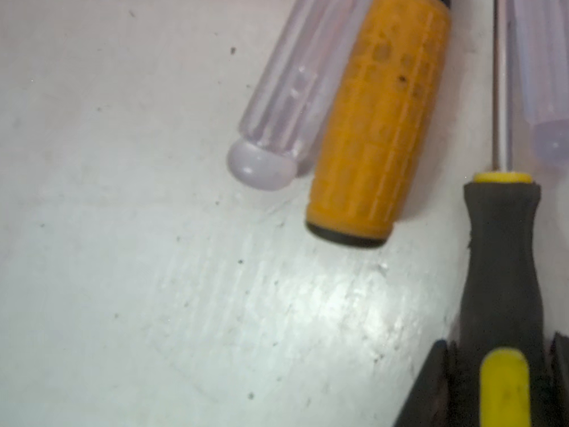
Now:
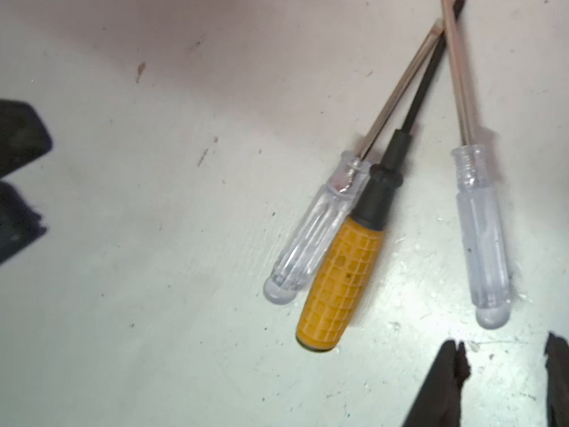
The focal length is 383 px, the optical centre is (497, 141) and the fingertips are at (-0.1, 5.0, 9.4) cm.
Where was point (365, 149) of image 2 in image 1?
out of view
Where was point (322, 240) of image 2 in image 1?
[333, 50]
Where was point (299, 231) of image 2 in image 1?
[286, 44]
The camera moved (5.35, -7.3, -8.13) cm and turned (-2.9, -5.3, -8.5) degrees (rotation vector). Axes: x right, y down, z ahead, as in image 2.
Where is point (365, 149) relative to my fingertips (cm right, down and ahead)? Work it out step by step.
Same point in image 1: out of view, so can't triangulate
Depth by eye ≈ 18.1 cm
Right of the camera = (x - centre x) * depth / focal length = (365 - 497) * 18.1 / 383 = -6.2 cm
Down from the camera = (y - centre y) * depth / focal length = (149 - 141) * 18.1 / 383 = 0.4 cm
From the fingertips = (right, down, depth) - fingertips = (-6.2, 0.4, 18.1) - (-0.1, 5.0, 9.4) = (-6.1, -4.6, 8.7) cm
Would closing now pinch that exact spot? no
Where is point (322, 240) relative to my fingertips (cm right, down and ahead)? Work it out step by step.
Same point in image 1: (333, 50)
Lens distortion: small
Without the rotation = (333, 50) rotated by (2.9, 5.3, 8.5) degrees = (387, 12)
Disparity in y = 12 - 240 = -228 px
Pixels from centre = 12 - 141 = -129 px
Depth = (focal length * move down - pixels from centre * move ahead) / disparity = (383 * (-7.3) - (-129) * (-8.13)) / (-228) = (-2795.9 - 1048.77) / (-228) = -3844.67 / (-228) = 16.9 cm
Right of the camera ≈ -7.7 cm
Down from the camera ≈ 4.1 cm
From the fingertips = (right, down, depth) - fingertips = (-7.7, 4.1, 16.9) - (-0.1, 5.0, 9.4) = (-7.6, -0.9, 7.5) cm
Would closing now pinch that exact spot? no
